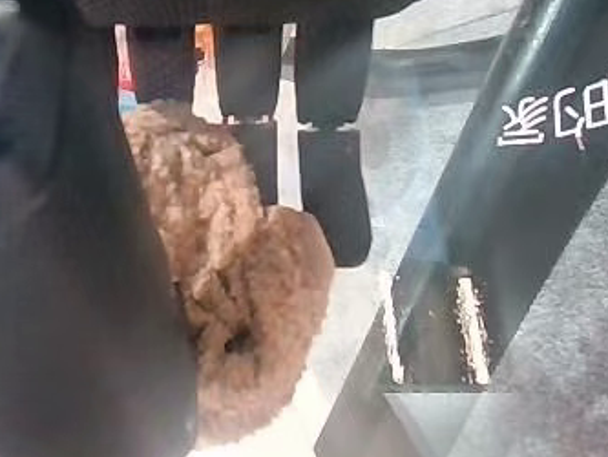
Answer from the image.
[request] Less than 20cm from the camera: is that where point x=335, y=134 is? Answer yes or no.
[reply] yes
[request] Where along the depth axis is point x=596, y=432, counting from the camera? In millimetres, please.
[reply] About 280mm from the camera.
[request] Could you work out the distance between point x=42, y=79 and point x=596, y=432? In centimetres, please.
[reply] That's roughly 29.4cm.
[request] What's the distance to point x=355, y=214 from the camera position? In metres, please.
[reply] 0.133m or so.
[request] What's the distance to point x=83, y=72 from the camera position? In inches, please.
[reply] About 2.0in.
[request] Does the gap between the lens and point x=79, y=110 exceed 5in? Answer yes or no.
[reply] no
